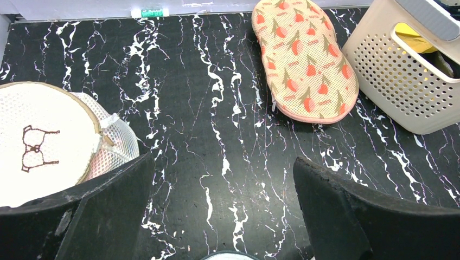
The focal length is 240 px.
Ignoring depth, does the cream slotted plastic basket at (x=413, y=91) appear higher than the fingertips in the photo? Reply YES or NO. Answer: YES
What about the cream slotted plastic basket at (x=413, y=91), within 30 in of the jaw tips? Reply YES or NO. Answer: YES
